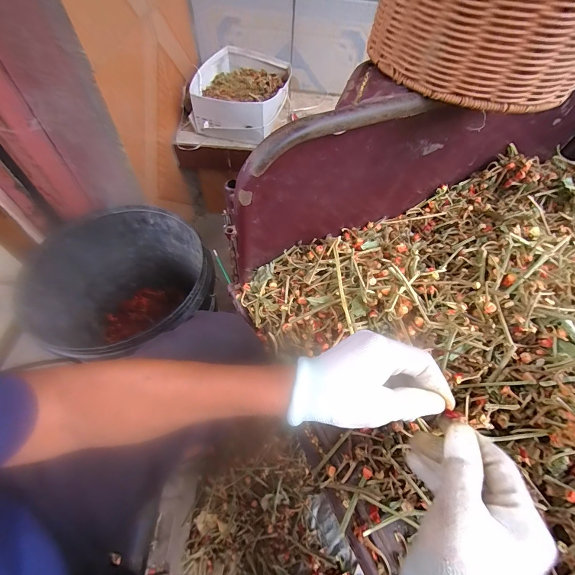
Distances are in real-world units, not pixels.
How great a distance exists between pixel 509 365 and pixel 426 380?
0.544 ft

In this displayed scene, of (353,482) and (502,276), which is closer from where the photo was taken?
(353,482)

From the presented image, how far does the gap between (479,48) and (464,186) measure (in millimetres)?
307

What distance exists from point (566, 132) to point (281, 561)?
99.1 cm

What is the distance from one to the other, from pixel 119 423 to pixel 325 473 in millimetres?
212

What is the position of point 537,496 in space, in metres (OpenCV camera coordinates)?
(0.233, 0.195, 0.271)

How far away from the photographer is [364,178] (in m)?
0.398

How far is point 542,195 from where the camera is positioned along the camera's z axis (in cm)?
47.9

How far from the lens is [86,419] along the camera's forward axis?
0.255m

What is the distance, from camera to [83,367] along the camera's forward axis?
27.5 cm

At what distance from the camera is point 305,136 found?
260 mm

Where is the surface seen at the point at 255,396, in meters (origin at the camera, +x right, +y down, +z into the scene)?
(-0.027, 0.091, 0.244)

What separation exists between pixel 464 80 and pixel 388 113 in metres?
0.069

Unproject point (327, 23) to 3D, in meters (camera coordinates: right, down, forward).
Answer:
(0.125, -0.814, 0.898)

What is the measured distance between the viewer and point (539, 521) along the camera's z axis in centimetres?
18.7

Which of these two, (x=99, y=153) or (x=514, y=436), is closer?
(x=514, y=436)

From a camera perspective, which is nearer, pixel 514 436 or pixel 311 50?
pixel 514 436

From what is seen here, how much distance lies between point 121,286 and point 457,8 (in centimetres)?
76.0

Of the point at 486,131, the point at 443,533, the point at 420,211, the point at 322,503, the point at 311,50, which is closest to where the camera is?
the point at 443,533

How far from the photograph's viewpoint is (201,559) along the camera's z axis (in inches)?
23.00

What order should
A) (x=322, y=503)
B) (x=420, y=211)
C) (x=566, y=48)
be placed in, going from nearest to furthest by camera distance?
1. (x=566, y=48)
2. (x=420, y=211)
3. (x=322, y=503)

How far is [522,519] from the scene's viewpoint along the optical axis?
0.186 metres

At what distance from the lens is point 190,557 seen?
571 millimetres
